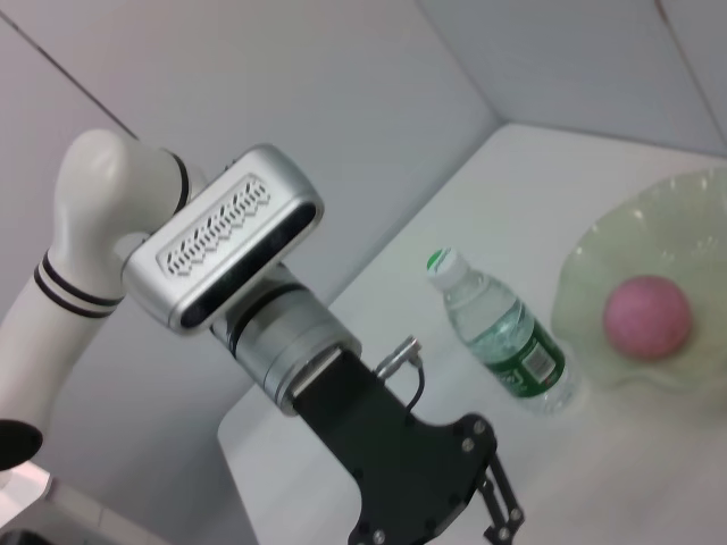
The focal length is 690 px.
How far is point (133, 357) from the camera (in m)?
0.89
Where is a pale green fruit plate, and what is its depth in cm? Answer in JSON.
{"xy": [591, 284], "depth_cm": 61.1}
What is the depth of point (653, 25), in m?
0.59
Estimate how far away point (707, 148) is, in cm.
67.5
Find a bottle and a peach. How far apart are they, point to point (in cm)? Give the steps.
Bottle: pixel (500, 340), depth ≈ 54.9 cm
Peach: pixel (648, 318), depth ≈ 53.3 cm
Gap across the image ≈ 11.1 cm
Depth gap = 54.9 - 53.3 = 1.6 cm
Total distance = √(gap across the image² + depth gap²) = √(11.1² + 1.6²) = 11.2 cm
